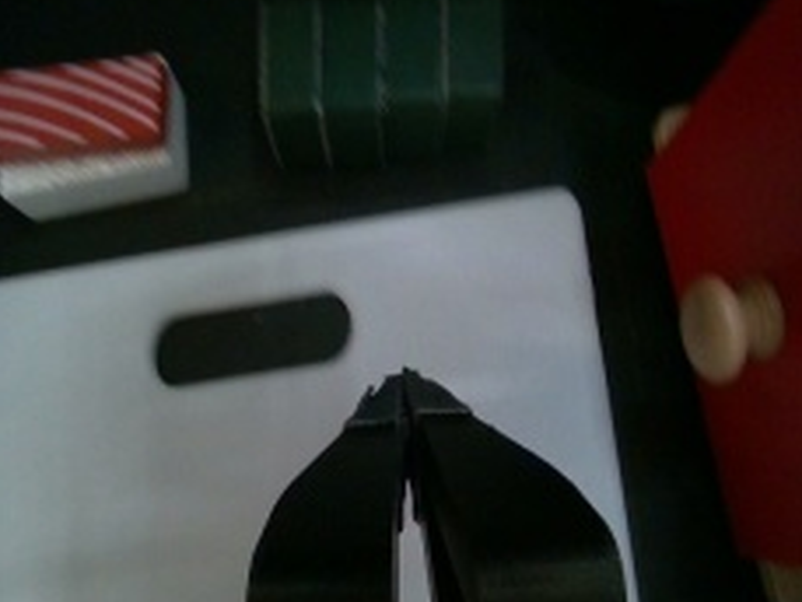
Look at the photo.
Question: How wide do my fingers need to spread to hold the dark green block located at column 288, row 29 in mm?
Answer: 23

